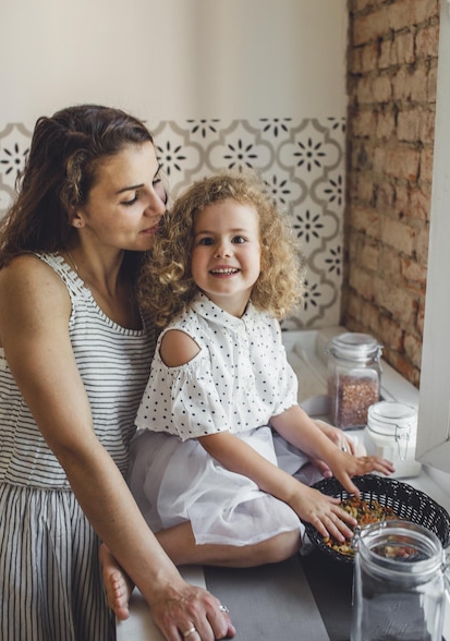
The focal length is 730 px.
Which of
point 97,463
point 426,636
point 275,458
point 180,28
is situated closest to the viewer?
point 426,636

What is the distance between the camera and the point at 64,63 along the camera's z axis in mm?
1804

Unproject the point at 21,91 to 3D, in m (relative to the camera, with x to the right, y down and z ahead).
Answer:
(-0.51, -0.57, 1.81)

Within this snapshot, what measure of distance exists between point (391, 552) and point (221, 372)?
46 cm

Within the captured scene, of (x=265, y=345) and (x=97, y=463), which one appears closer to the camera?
(x=97, y=463)

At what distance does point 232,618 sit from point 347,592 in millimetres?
185

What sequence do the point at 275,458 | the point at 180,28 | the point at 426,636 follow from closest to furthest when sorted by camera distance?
1. the point at 426,636
2. the point at 275,458
3. the point at 180,28

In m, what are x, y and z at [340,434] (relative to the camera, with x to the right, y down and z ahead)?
(0.23, 0.23, 1.45)

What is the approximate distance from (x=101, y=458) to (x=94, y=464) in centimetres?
2

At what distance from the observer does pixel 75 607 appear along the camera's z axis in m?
1.30

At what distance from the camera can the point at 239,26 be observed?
73.0 inches

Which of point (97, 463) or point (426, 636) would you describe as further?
point (97, 463)

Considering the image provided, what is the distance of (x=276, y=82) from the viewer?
191 centimetres

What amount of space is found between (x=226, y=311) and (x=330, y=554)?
1.57 feet

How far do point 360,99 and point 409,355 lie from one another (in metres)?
0.69

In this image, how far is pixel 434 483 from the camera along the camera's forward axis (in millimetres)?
1427

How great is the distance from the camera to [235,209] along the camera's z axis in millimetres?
1288

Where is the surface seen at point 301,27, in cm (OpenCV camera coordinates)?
(20, -76, 188)

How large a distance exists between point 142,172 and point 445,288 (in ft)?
1.83

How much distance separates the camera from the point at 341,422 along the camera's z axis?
1.64 m

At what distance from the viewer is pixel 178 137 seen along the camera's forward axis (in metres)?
1.90

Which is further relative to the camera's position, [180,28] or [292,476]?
[180,28]

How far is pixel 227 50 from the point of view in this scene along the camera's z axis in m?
1.86
